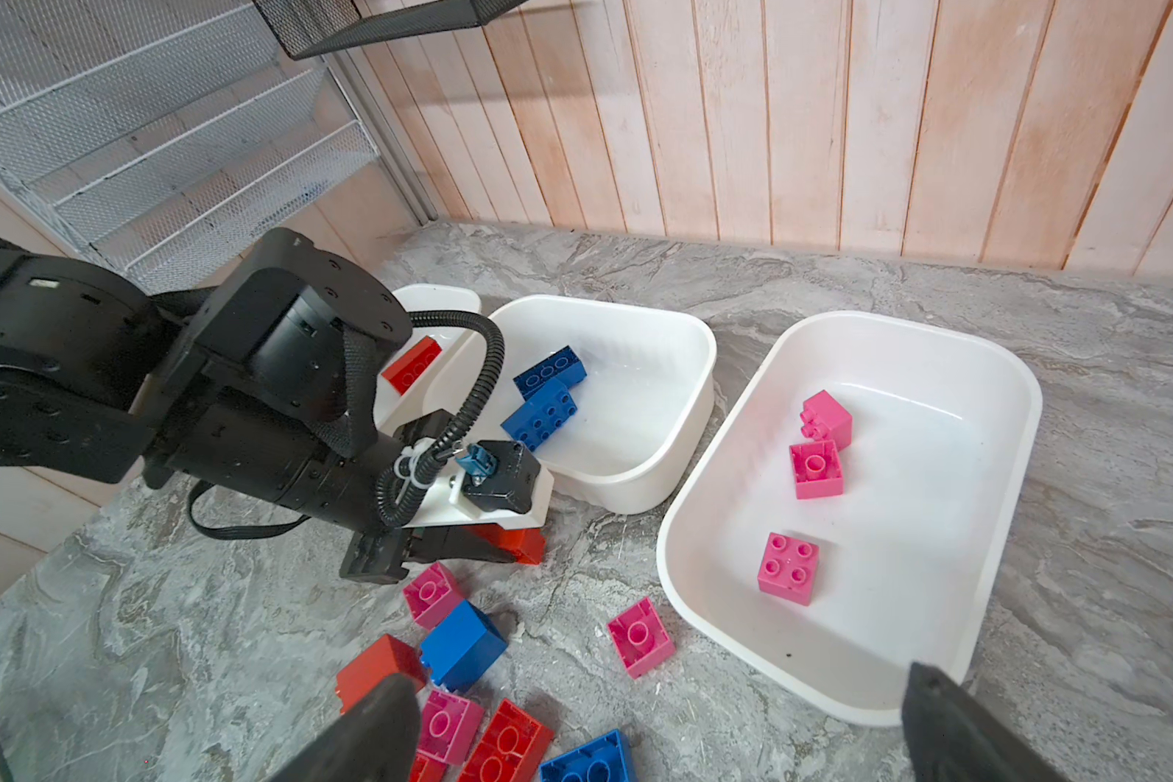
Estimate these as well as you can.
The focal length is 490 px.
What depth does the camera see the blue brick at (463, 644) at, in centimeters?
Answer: Somewhere near 32.3 cm.
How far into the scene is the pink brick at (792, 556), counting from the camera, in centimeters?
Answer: Maybe 31.4 cm.
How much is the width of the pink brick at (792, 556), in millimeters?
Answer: About 32 mm across.
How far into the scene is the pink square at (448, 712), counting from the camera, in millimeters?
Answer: Roughly 310 mm.
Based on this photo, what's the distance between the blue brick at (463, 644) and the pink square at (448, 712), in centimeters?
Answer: Around 3.7 cm.
